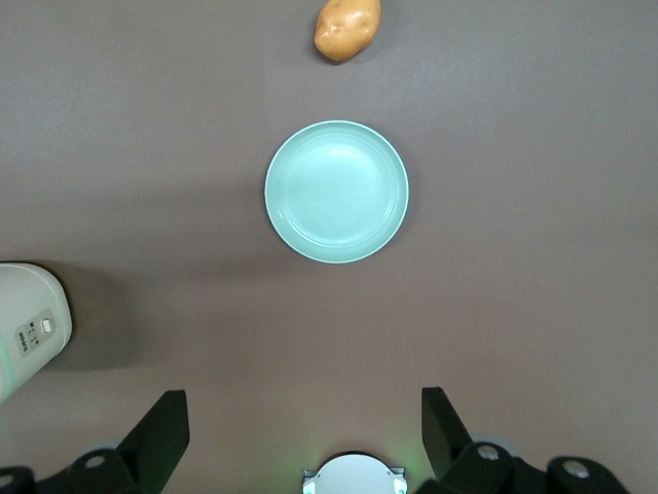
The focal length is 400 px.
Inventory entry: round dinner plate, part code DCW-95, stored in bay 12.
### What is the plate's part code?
DCW-95

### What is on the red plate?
The plate is turquoise, and it's empty.

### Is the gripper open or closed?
The gripper is open, with its black fingers wide apart.

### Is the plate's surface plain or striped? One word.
Plain

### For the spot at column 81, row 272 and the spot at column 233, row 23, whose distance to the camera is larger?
the spot at column 81, row 272

